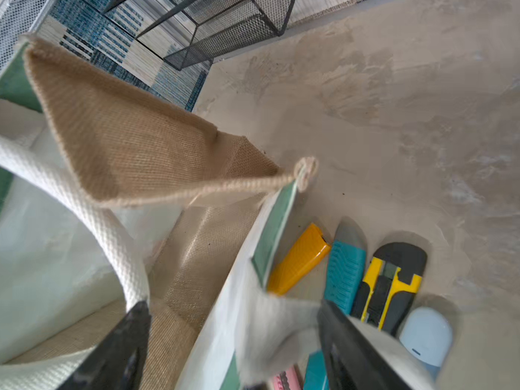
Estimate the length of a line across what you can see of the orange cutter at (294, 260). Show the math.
Physical size ≈ 3.1 cm
Edges: (287, 254), (308, 272)
Size in the image = √((308 - 287)² + (272 - 254)²) = 28 px
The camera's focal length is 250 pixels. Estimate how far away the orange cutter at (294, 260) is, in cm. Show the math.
Distance = focal length × physical size / size in the image = 250 × 3.1 / 28 = 27.7 cm
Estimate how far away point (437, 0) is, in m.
0.301
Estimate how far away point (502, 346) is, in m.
0.174
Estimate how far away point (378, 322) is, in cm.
21.5
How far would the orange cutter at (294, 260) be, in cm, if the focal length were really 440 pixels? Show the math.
Distance = focal length × physical size / size in the image = 440 × 3.1 / 28 = 48.7 cm
